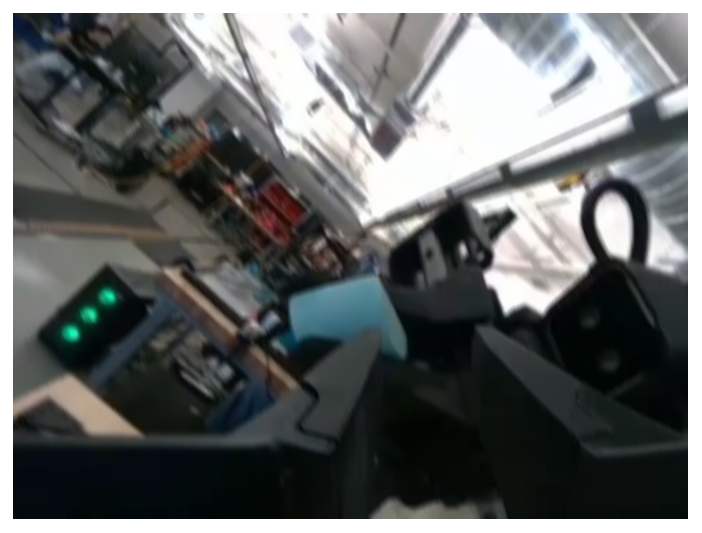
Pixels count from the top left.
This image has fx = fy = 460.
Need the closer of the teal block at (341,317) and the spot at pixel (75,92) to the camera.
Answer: the teal block at (341,317)
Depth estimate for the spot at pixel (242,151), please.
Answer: ~5.64 m
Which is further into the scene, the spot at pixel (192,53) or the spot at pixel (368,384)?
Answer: the spot at pixel (192,53)
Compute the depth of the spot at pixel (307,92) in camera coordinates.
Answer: ~5.47 m
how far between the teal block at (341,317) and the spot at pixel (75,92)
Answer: ~6.22 m
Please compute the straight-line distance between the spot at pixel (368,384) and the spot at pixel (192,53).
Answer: ~6.27 m
